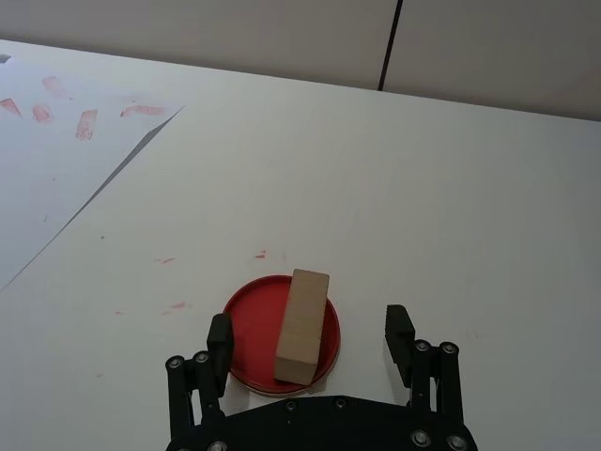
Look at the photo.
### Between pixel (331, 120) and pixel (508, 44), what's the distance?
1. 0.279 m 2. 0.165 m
2

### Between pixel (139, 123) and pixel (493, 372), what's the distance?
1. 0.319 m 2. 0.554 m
1

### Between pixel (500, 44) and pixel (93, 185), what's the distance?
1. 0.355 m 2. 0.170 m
1

